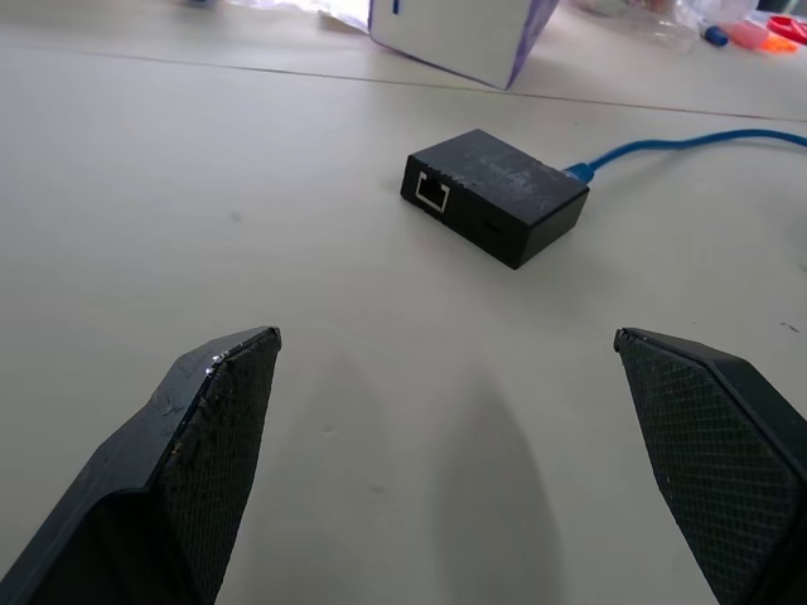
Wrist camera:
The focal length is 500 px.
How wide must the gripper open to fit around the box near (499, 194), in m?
0.062m
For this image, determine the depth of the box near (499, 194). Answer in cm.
16.6cm
